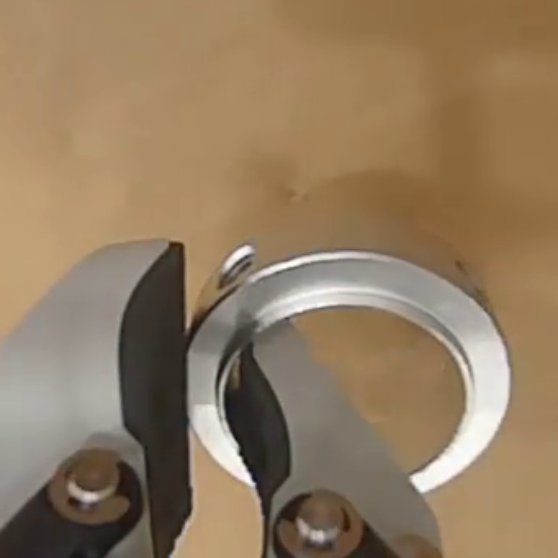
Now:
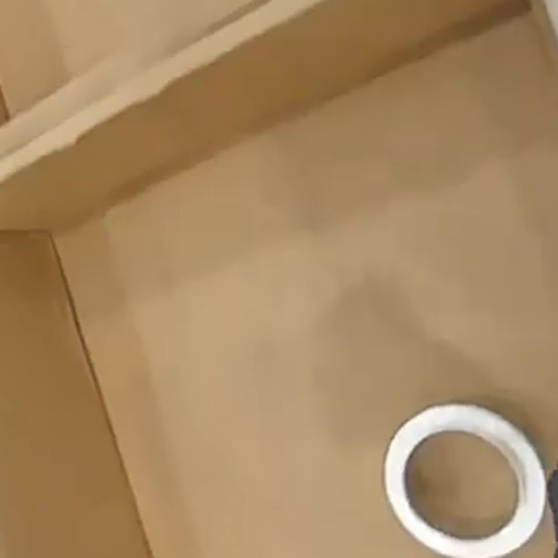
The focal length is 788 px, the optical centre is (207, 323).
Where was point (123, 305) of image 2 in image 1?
out of view
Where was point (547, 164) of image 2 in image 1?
out of view
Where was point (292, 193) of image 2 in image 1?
out of view
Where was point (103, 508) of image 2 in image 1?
out of view
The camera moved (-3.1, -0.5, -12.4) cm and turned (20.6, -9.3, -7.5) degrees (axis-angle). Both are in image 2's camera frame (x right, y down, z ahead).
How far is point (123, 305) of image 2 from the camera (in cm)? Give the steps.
Match in image 1: out of view, so can't triangulate
Depth: about 31.7 cm
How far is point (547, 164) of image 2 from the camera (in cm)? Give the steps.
Match in image 1: out of view, so can't triangulate
Depth: about 22.6 cm
